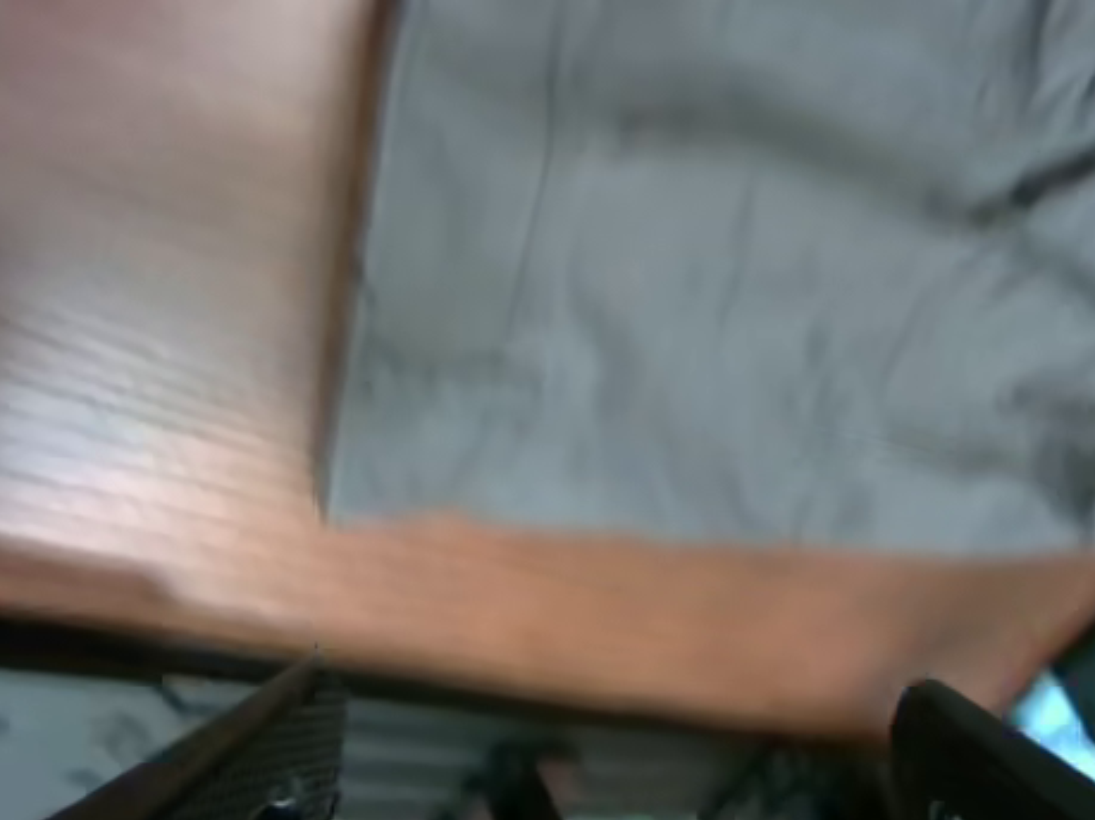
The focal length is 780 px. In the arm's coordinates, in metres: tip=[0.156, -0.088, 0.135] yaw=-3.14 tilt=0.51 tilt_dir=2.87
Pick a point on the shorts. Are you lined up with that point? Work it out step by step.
Shorts: pixel (812, 263)
Where the gripper would land: (355, 283)
Error right in the image ≈ 0.154 m
Error up in the image ≈ -0.019 m (as if seen from straight overhead; perspective puts the point's pixel above the landing spot)
Image right, in the arm's axes = (cos(yaw), sin(yaw)) = (cos(-3.14), sin(-3.14)) = (-1.000, -0.002)
Image up, in the arm's axes = (-sin(yaw), cos(yaw)) = (0.002, -1.000)
Move = error right * image right + error up * image up = 0.154 * (-1.000, -0.002) + (-0.019) * (0.002, -1.000) = (-0.154, 0.019) m
Target = tip + move = (0.156, -0.088) + (-0.154, 0.019) = (0.002, -0.069) m
Length of the move = sqrt((-0.154)^2 + 0.019^2) = 0.155 m
Lined up (within 0.02 m)? 0.155 >= 0.02, so no
